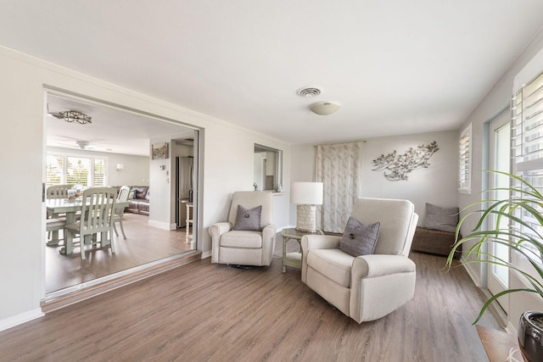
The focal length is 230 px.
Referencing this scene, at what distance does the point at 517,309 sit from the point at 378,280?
1.02 metres

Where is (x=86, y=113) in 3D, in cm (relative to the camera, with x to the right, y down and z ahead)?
(-286, -105, 359)

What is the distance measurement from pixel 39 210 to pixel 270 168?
420 cm

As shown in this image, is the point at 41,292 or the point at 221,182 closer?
the point at 41,292

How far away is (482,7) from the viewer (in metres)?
1.35

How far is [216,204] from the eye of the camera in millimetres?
3754

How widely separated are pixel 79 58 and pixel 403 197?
5.20 meters

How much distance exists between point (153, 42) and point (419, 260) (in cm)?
433

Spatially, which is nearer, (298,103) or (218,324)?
(218,324)

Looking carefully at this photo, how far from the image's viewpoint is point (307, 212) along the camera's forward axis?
3.03m

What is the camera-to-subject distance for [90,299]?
7.52 ft

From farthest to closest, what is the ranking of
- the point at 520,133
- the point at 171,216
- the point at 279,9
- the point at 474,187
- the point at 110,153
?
1. the point at 110,153
2. the point at 171,216
3. the point at 474,187
4. the point at 520,133
5. the point at 279,9

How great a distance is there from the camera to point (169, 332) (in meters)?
1.84

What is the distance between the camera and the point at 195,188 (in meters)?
3.60

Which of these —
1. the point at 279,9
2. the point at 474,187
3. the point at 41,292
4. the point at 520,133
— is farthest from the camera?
the point at 474,187

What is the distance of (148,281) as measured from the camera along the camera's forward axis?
2.73 metres

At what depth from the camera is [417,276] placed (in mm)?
2980

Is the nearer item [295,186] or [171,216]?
[295,186]

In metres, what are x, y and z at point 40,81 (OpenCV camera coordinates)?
(-2.00, -0.86, 2.01)

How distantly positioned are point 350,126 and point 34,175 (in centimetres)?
411

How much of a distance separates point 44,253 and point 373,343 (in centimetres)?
287

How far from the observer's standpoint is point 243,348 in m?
1.70

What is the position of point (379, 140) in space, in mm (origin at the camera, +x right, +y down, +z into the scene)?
(2273, -856, 4898)
